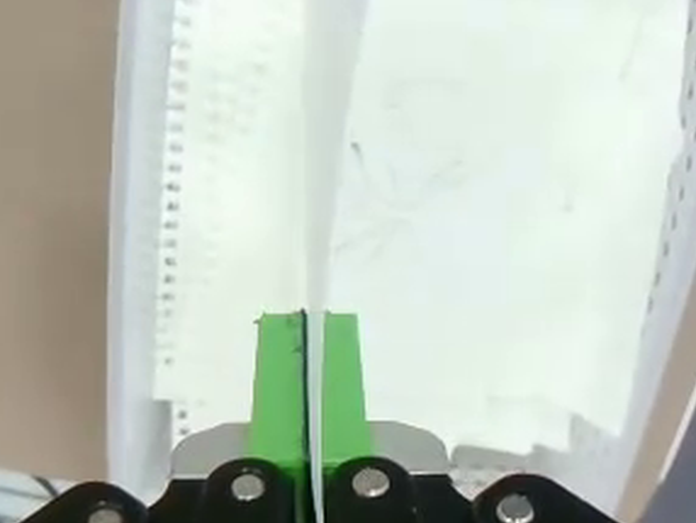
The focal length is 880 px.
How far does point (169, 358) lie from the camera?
0.378 m

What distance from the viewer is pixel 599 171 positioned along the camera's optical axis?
329 millimetres

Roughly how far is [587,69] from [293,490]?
9.70 inches

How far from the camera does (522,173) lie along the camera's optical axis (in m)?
0.334

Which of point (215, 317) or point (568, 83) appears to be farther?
point (215, 317)

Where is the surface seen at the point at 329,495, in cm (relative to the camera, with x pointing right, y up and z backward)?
(-0.2, -3.0, -11.1)

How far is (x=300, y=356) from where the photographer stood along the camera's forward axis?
0.469 ft

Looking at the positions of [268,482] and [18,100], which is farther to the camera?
[18,100]

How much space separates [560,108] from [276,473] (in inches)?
9.54

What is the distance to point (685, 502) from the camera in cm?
161.0

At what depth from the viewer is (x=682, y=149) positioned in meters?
0.312

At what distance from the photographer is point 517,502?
0.106m

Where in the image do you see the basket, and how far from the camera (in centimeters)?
[152, 79], 29.8 centimeters

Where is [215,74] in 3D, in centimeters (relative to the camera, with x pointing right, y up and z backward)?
(-5.0, 6.9, -32.2)

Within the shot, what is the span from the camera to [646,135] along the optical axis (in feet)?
1.051

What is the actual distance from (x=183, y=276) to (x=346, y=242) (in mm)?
69

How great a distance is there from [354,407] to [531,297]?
23.8 cm

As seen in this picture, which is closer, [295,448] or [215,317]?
[295,448]
